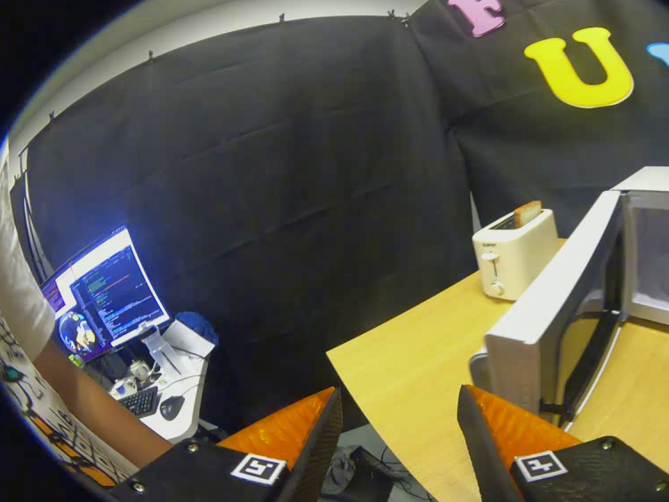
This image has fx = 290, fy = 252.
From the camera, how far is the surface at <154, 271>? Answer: 30.8 inches.
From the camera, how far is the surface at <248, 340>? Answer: 34.3 inches.
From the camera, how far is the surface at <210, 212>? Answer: 31.7 inches.
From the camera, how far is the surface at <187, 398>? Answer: 21.3 inches.
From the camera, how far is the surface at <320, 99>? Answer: 32.8 inches.
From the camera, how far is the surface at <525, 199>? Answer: 31.5 inches.
